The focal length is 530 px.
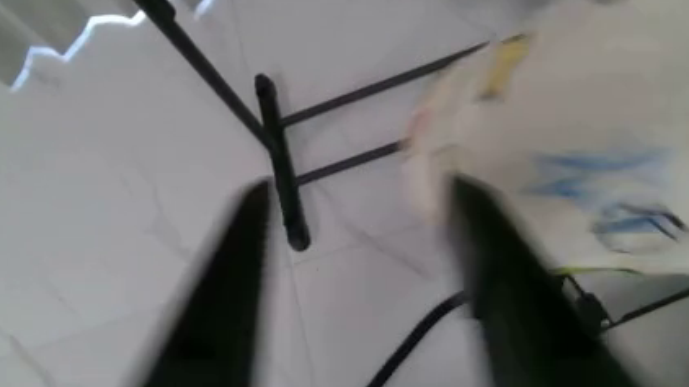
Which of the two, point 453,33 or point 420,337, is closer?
point 420,337

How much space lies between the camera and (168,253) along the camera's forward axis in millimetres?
1104

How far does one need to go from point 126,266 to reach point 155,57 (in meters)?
0.53

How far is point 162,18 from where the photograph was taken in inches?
26.33

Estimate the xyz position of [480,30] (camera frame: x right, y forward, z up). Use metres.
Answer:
(0.280, 1.122, 0.338)

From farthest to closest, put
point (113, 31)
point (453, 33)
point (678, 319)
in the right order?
point (113, 31) > point (453, 33) > point (678, 319)

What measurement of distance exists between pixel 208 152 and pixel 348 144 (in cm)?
31.7

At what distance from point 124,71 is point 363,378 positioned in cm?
93.7

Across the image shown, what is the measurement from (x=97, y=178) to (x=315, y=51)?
0.59 m

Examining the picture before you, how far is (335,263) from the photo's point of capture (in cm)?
102.0

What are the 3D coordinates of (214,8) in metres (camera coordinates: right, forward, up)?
(-0.325, 1.315, 0.459)

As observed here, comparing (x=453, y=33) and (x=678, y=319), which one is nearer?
(x=678, y=319)

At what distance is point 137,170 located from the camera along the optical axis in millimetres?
1194

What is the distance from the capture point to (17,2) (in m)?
1.30

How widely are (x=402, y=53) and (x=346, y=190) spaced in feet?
1.07

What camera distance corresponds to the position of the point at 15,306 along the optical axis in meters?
1.14

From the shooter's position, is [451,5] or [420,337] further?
[451,5]

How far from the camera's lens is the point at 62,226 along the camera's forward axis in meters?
1.19

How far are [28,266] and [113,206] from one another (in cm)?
24.5

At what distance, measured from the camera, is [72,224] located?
46.58 inches

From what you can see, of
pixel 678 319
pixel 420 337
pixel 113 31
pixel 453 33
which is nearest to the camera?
pixel 678 319

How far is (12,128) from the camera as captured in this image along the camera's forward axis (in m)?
1.32

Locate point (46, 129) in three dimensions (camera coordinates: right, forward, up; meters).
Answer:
(-0.752, 1.296, 0.161)
